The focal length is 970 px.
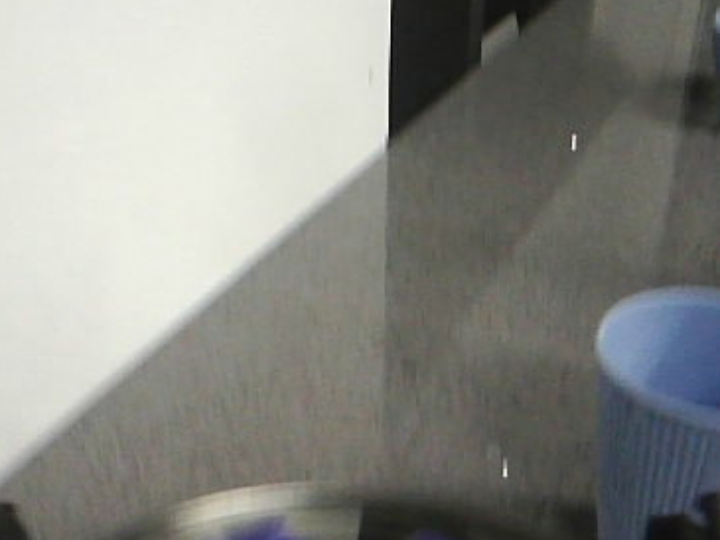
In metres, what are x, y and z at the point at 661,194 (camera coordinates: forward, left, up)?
(0.728, -0.223, 0.056)

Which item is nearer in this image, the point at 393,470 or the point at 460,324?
the point at 393,470

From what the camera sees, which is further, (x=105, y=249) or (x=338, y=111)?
(x=338, y=111)

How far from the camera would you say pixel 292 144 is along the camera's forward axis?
65.9 cm

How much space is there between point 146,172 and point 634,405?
284 mm

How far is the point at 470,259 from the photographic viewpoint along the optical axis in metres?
0.64

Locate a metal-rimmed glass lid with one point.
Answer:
(200, 529)

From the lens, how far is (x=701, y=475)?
343 millimetres

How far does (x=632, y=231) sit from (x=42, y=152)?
1.348ft

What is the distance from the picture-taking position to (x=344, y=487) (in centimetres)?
45.1

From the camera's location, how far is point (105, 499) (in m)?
0.43

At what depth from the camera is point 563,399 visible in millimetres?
512

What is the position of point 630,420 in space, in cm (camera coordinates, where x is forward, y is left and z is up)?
(35.7, -9.9, -5.5)

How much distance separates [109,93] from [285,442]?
7.47 inches

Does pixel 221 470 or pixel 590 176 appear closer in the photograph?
pixel 221 470

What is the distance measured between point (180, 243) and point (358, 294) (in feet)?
0.37

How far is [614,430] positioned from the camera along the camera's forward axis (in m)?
0.37

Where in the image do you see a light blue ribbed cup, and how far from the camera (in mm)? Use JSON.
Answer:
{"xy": [713, 420], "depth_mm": 333}

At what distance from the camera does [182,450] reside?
18.40 inches
